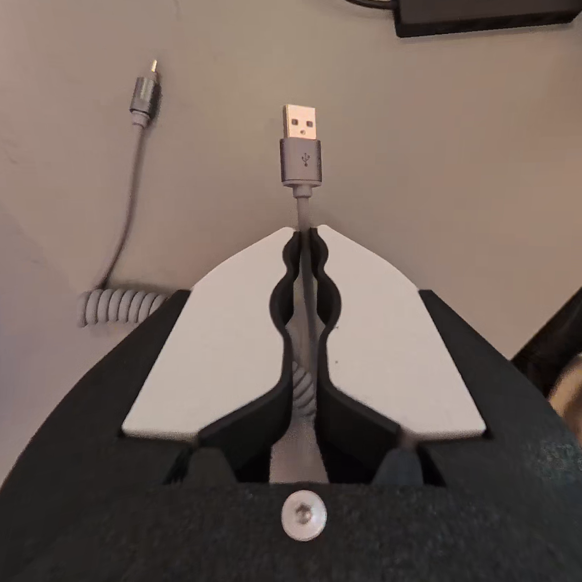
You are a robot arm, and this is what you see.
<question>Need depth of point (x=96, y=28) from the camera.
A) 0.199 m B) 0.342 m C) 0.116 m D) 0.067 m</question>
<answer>A)</answer>
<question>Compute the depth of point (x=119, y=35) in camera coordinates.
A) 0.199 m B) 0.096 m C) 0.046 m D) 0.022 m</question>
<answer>A)</answer>
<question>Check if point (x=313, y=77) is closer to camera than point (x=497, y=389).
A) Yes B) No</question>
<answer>B)</answer>
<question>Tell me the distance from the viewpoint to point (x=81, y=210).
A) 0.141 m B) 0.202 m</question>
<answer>B)</answer>
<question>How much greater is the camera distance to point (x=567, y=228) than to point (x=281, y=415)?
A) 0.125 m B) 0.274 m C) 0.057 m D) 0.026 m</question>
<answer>A)</answer>
